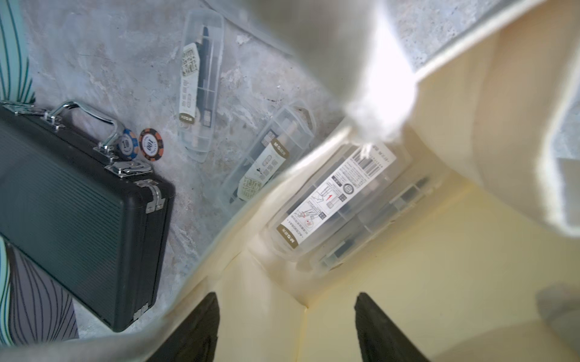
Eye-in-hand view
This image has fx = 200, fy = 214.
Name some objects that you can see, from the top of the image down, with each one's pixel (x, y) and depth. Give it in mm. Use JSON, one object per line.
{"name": "clear plastic pen case", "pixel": [202, 45], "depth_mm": 210}
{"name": "clear plastic pen case", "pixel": [290, 132], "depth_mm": 194}
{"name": "poker chip", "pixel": [150, 142], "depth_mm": 272}
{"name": "poker chip", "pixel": [127, 144], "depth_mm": 286}
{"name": "black briefcase", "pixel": [96, 221], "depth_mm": 245}

